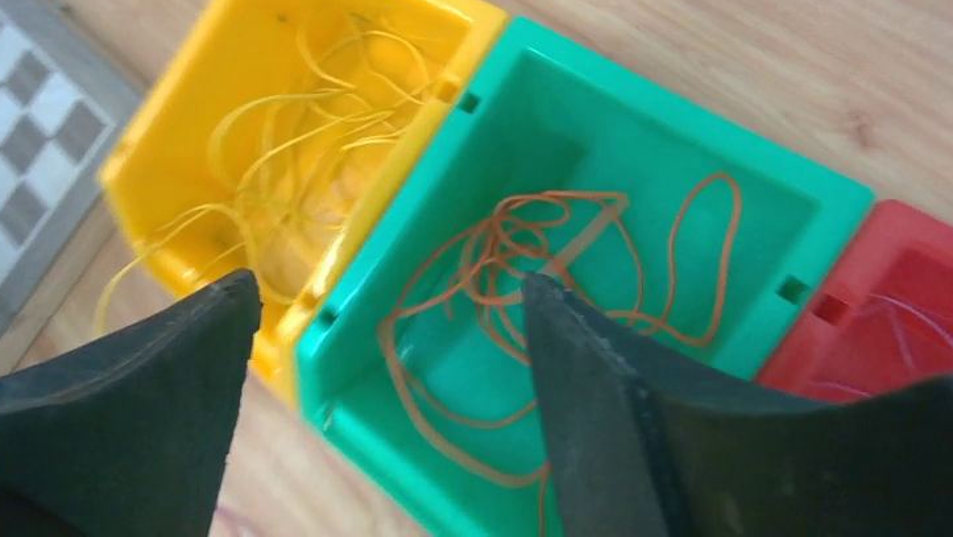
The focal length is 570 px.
Question: Measured only along the gripper's pointing direction, how far away from the fingertips is the red plastic bin at x=879, y=335? Measure in centimeters.
Answer: 1.9 centimetres

Question: Camera view: the red plastic bin at x=879, y=335 left or right of the gripper?
A. left
B. right
Answer: B. right

Question: Along the line the hand is pointing, how far ahead of the fingertips does the yellow bin at x=282, y=95 lie?
A. 14.0 centimetres
B. 21.5 centimetres
Answer: A. 14.0 centimetres

Question: How far across, left or right, is the yellow bin at x=282, y=95 from the jaws?
A. 5.7 centimetres right
B. 5.7 centimetres left
Answer: B. 5.7 centimetres left

